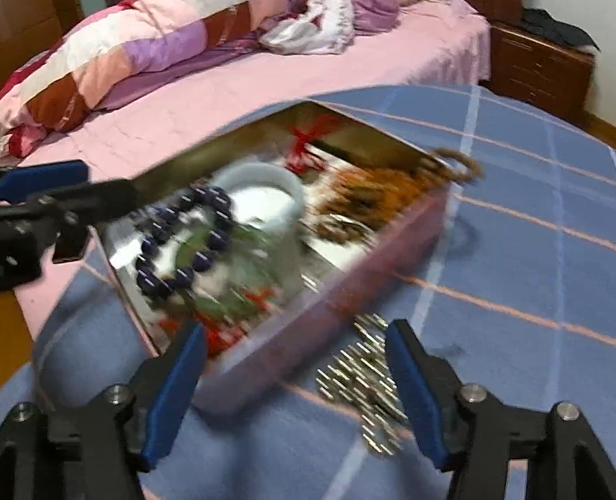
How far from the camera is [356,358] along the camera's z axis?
17.4cm

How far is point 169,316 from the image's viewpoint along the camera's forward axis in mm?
184

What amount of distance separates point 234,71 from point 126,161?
419 millimetres

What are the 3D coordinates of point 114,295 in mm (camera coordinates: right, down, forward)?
(-123, 30, 197)

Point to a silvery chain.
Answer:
[359, 383]

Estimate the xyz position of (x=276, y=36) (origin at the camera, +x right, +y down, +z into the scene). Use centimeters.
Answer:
(-8.7, -62.2, 87.6)

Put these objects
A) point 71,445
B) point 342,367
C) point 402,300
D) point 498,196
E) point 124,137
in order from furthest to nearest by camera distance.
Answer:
point 124,137 → point 498,196 → point 402,300 → point 342,367 → point 71,445

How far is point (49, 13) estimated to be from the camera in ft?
5.009

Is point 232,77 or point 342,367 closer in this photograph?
point 342,367

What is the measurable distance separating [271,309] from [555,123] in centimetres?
37.0

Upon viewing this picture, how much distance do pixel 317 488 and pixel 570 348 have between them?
0.532 feet

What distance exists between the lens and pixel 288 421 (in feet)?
0.506

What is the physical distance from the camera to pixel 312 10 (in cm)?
88.7

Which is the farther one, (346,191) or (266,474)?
(346,191)

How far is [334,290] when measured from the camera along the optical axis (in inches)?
6.05

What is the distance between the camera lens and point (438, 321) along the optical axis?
0.184 meters

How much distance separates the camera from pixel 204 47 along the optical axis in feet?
2.668

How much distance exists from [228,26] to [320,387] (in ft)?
3.171
